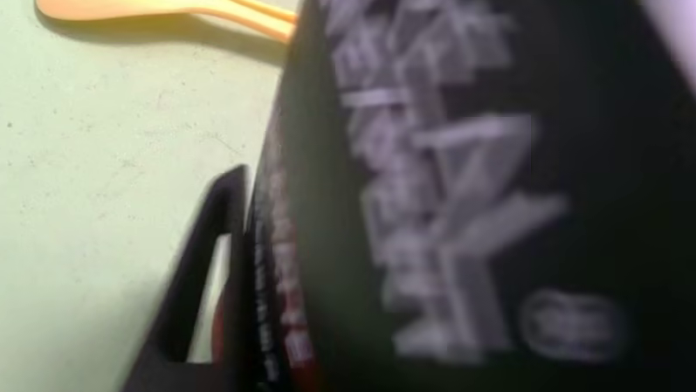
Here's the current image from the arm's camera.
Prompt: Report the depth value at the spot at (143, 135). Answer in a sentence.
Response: The estimated depth of the spot at (143, 135) from the camera is 16.9 centimetres.

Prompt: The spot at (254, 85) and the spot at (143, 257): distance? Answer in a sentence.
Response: The vector from the spot at (254, 85) to the spot at (143, 257) has a length of 7.2 centimetres.

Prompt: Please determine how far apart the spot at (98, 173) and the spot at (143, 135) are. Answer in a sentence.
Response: The 3D distance between the spot at (98, 173) and the spot at (143, 135) comes to 1.9 centimetres.

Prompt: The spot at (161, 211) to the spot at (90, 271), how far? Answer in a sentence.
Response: The direct distance between the spot at (161, 211) and the spot at (90, 271) works out to 2.6 centimetres.

